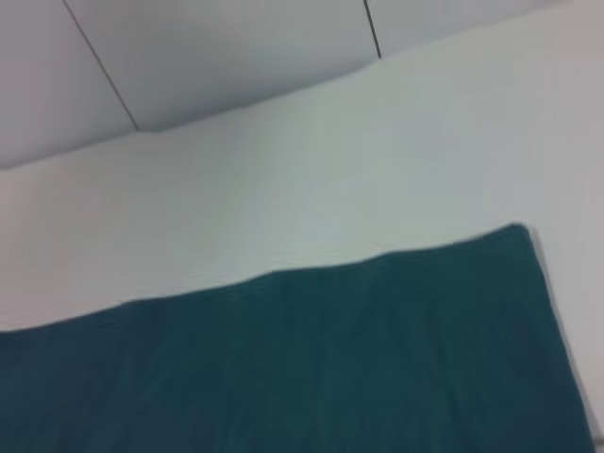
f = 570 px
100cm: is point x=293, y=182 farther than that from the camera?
No
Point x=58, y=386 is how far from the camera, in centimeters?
49.3cm
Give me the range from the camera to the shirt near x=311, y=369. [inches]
16.1in
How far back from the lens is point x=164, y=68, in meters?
0.816m
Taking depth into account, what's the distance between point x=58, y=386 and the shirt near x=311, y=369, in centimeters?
23.4cm
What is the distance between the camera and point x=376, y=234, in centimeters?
50.4cm
